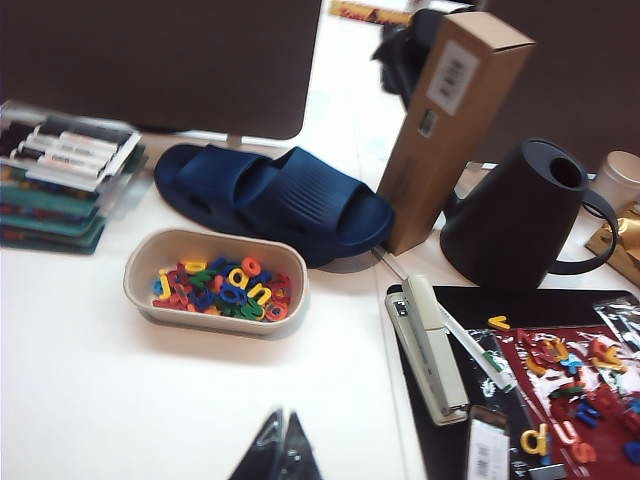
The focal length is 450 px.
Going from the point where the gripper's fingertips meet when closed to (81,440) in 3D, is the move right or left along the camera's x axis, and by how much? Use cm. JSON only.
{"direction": "left", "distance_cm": 21.0}

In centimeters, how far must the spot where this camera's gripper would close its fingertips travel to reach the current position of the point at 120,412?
40.1

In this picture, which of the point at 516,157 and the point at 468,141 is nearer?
the point at 468,141

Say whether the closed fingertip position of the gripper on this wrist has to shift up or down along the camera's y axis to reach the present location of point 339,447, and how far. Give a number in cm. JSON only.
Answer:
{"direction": "down", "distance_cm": 16.4}

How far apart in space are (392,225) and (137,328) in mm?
312

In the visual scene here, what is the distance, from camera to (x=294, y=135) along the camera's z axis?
2.346ft

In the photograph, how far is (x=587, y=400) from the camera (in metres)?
0.505

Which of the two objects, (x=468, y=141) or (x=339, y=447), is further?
(x=468, y=141)

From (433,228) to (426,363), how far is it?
0.238 meters

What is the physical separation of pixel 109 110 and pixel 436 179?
47.4 cm

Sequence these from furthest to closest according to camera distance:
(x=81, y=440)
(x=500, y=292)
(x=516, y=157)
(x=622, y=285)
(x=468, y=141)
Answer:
(x=622, y=285) → (x=500, y=292) → (x=516, y=157) → (x=468, y=141) → (x=81, y=440)

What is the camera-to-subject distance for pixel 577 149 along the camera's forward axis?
73.2cm

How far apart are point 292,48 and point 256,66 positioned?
0.056 m

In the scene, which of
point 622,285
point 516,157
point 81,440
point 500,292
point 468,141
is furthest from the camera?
point 622,285

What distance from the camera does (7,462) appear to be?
0.386 m

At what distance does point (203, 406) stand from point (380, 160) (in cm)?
48.2

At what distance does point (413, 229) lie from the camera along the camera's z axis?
0.593 meters

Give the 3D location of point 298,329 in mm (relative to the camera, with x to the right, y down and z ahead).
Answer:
(-31, 104, 520)

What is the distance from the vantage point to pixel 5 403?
0.418 meters

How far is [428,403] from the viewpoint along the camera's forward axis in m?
0.476

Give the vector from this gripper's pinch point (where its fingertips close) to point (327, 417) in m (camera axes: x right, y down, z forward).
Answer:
(0.011, 0.143, 0.363)

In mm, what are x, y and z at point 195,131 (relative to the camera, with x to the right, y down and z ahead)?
(-201, -165, 702)

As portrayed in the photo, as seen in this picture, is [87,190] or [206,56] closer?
[87,190]

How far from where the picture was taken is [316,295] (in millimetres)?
556

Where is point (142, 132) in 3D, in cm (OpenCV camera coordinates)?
(-28.4, -16.5, 70.8)

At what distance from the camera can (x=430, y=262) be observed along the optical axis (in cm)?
62.3

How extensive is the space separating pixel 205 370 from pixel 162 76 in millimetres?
402
